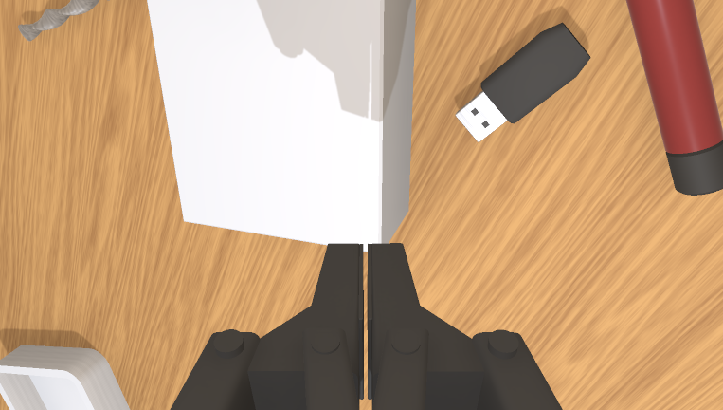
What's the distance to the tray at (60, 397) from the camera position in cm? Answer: 32.4 centimetres.
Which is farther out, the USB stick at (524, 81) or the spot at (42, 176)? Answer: The spot at (42, 176).
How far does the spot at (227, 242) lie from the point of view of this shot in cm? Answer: 23.1 centimetres.
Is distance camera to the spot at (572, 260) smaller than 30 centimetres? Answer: Yes.
